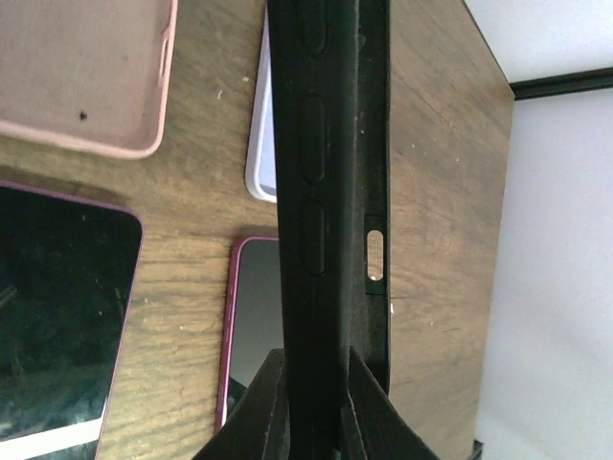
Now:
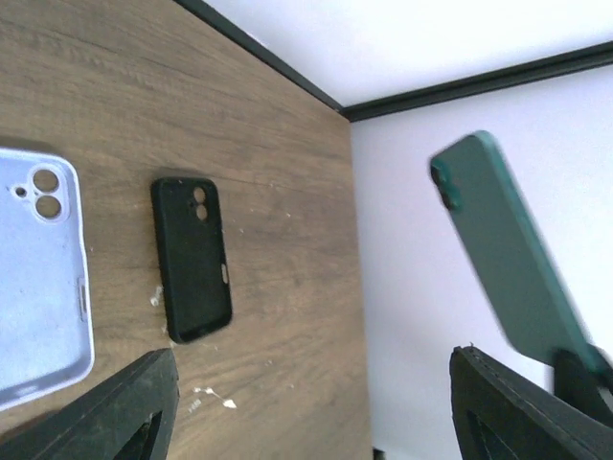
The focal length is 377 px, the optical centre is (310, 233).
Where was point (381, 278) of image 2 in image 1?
[517, 262]
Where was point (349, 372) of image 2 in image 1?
[472, 342]
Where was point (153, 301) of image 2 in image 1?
hidden
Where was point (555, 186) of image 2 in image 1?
out of view
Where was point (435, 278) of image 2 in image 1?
[583, 271]
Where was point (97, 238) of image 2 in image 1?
hidden
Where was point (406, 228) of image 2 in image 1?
[557, 214]
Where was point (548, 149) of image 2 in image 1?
out of view
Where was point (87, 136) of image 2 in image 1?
hidden
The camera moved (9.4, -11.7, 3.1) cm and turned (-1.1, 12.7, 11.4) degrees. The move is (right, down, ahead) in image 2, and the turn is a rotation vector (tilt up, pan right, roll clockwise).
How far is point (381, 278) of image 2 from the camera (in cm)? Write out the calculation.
Same point in image 1: (517, 262)
Lens distortion: small
With the camera's turn undone = (517, 262) rotated by (1.1, -12.7, -11.4) degrees = (420, 223)
Shift in y = 223 - 278 = -55 px
Pixels from centre = 223 - 233 = -10 px
Depth = (focal length * move down - pixels from centre * move ahead) / shift = (377 * (-11.7) - (-10) * 3.1) / (-55) = (-4410.9 - (-31)) / (-55) = -4379.9 / (-55) = 79.6 cm
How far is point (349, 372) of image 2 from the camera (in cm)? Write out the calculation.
Same point in image 1: (472, 342)
Lens distortion: small
With the camera's turn undone = (472, 342) rotated by (1.1, -12.7, -11.4) degrees = (396, 303)
Shift in y = 303 - 372 = -69 px
Pixels from centre = 303 - 233 = 70 px
Depth = (focal length * move down - pixels from centre * move ahead) / shift = (377 * (-11.7) - 70 * 3.1) / (-69) = (-4410.9 - 217) / (-69) = -4627.9 / (-69) = 67.1 cm
